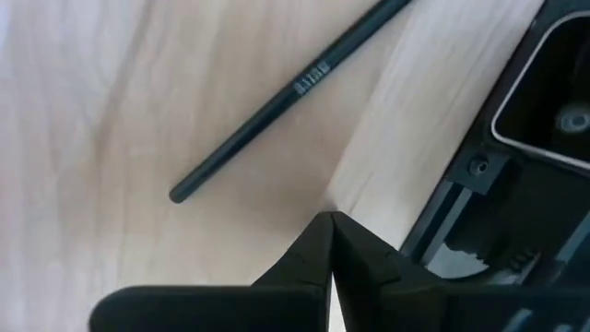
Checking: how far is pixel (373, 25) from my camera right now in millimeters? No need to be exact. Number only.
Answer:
85
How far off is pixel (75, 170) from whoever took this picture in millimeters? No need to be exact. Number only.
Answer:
84
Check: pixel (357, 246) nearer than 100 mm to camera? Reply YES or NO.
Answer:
YES
